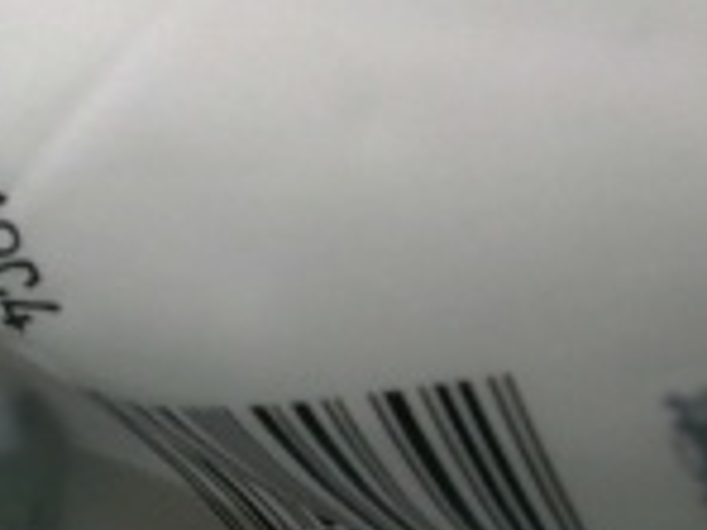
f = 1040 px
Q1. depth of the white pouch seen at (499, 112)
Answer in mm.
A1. 50 mm, roughly.

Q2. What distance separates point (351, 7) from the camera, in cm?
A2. Estimated at 5.1 cm.

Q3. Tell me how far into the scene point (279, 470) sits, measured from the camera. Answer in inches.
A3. Around 2.5 in.

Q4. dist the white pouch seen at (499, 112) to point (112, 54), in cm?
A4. Close to 2.1 cm.

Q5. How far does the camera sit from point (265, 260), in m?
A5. Its depth is about 0.055 m.

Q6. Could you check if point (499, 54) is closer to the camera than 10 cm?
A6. Yes

